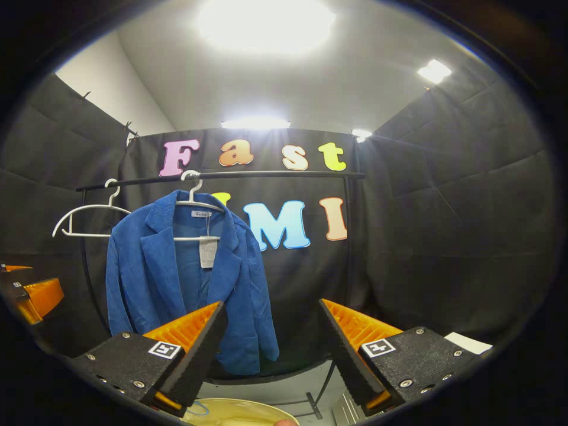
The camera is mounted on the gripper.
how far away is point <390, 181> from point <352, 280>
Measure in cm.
Best guess: 69.8 cm.

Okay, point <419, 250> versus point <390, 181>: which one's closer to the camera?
Point <419, 250>, I think.

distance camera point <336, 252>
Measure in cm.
The depth is 104.9 cm.

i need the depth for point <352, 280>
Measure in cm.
Maybe 102.9 cm.

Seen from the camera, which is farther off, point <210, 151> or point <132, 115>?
That would be point <132, 115>.

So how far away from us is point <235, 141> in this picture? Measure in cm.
Roughly 116.6 cm from the viewpoint.

